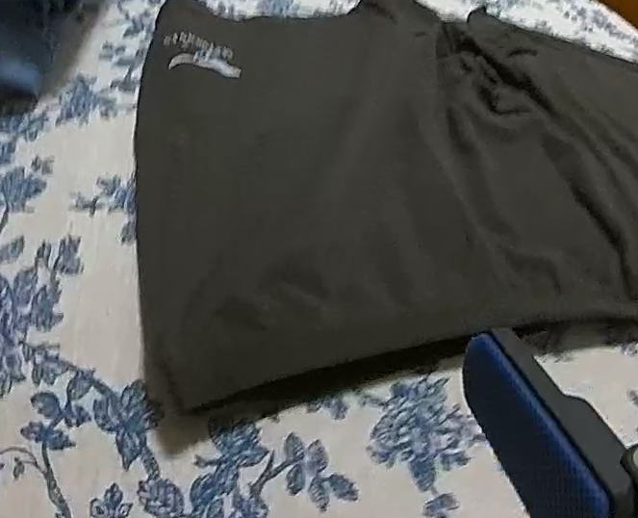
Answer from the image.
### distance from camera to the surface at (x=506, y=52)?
37.0cm

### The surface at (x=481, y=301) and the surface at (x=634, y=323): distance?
8.0cm

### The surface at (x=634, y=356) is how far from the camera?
21.2cm

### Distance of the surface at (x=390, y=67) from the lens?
30.9cm

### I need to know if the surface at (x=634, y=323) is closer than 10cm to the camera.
no

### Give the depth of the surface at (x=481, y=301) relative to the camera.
20.7cm

